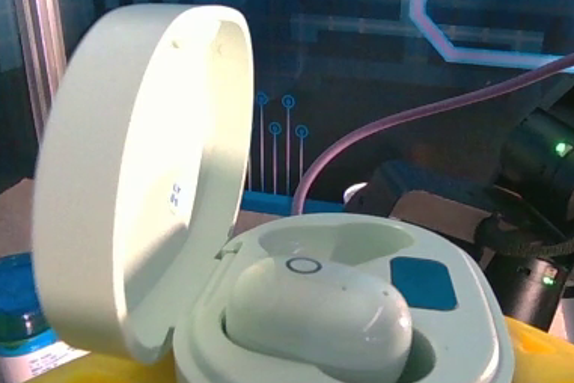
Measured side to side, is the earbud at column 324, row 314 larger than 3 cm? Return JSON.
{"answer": false}

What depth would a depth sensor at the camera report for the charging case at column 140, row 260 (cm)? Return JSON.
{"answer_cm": 8.9}

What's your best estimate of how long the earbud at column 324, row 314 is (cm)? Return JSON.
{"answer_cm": 2.3}

